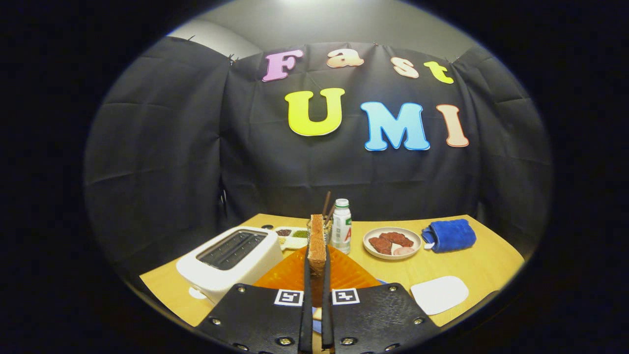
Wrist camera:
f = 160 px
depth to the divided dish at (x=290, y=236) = 0.558 metres
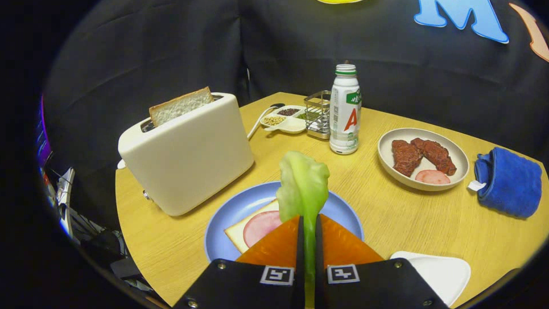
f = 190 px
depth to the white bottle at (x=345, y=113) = 0.320 metres
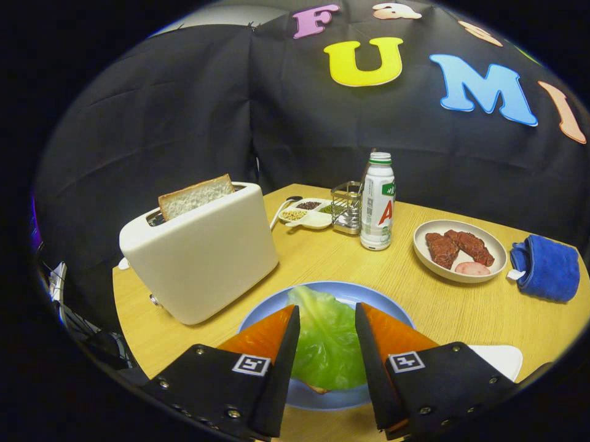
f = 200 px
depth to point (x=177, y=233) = 0.206 metres
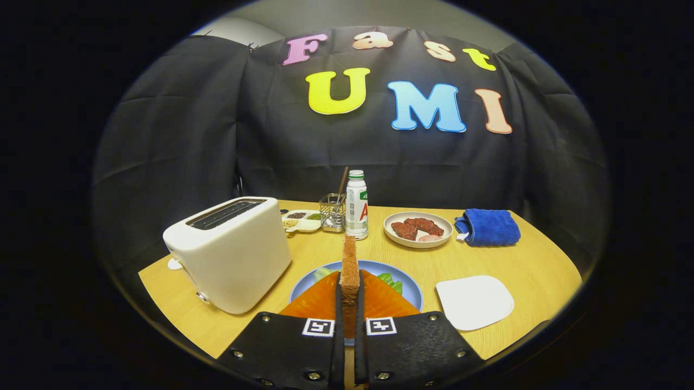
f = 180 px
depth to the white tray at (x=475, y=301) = 0.201 metres
